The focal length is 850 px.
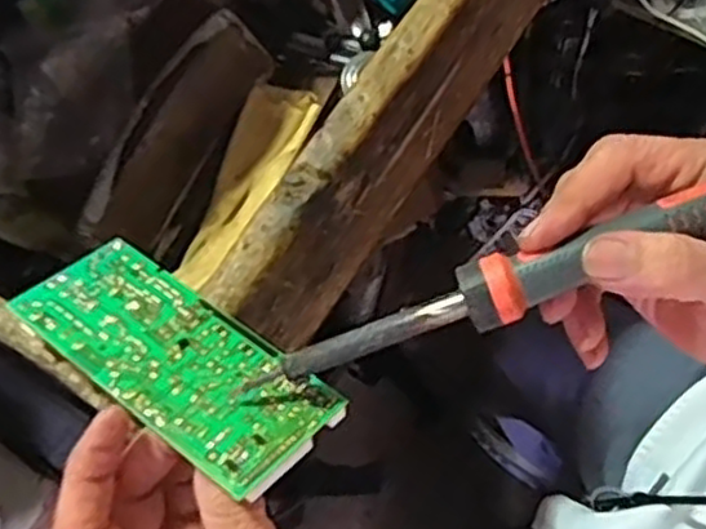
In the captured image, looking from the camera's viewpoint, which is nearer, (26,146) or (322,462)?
(26,146)

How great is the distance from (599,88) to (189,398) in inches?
30.68

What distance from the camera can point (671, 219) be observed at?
0.29 metres

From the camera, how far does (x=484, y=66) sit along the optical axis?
0.50 metres

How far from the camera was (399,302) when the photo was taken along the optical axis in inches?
43.01

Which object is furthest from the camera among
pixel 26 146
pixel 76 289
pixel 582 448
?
pixel 582 448

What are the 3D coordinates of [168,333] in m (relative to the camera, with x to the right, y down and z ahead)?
(-0.074, 0.028, 0.364)

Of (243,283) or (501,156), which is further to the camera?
(501,156)

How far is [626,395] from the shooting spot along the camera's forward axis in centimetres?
55.9

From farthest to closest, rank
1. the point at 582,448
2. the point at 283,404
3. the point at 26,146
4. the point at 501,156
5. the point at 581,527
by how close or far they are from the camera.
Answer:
the point at 501,156
the point at 582,448
the point at 581,527
the point at 26,146
the point at 283,404

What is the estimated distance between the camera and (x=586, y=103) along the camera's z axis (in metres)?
1.00

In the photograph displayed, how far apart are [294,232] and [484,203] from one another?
0.75m

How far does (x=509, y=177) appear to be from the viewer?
38.96 inches

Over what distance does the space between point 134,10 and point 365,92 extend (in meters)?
0.20

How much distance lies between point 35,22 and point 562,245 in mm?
363

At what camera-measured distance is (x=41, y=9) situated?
52.0 cm

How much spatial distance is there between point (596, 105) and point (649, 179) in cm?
74.2

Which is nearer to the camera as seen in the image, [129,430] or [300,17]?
[129,430]

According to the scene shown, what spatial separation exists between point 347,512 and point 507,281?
2.747ft

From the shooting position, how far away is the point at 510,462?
0.97 m

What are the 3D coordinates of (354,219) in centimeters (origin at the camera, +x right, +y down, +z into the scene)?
(0.2, -2.4, 45.0)

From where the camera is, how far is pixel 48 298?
37.9 cm

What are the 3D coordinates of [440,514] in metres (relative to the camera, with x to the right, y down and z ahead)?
(0.110, 0.304, 1.045)
